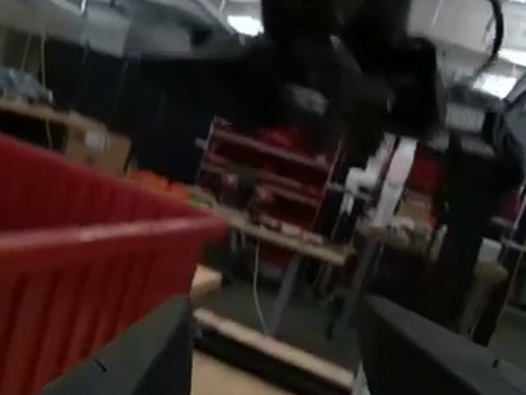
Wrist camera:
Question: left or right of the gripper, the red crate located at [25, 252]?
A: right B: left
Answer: B

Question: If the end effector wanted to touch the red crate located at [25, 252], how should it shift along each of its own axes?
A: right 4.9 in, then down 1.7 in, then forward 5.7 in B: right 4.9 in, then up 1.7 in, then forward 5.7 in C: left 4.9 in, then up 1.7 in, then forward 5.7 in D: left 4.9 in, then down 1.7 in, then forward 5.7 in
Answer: D

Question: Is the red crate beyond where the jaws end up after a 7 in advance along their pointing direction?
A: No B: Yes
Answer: A

